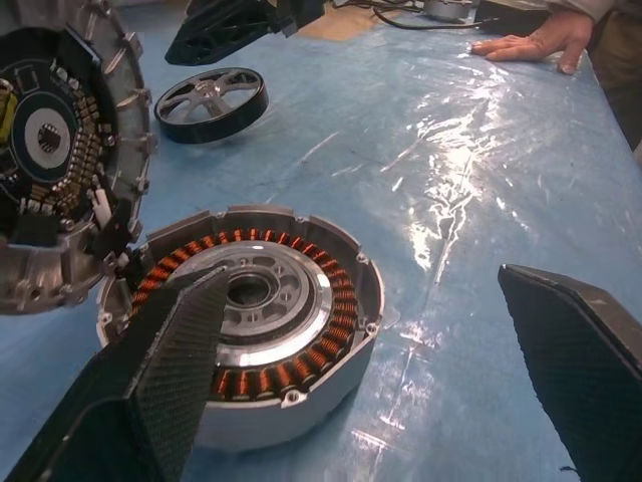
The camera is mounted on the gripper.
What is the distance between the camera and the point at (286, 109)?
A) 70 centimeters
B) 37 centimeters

B

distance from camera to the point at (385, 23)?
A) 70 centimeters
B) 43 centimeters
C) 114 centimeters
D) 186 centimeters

A

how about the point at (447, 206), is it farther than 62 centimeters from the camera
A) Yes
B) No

B

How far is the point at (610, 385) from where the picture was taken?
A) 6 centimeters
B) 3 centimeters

A

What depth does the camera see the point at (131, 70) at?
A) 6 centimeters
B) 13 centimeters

B

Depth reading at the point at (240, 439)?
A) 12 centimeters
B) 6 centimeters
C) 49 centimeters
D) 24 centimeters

A

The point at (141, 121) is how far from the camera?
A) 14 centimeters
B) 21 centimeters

A

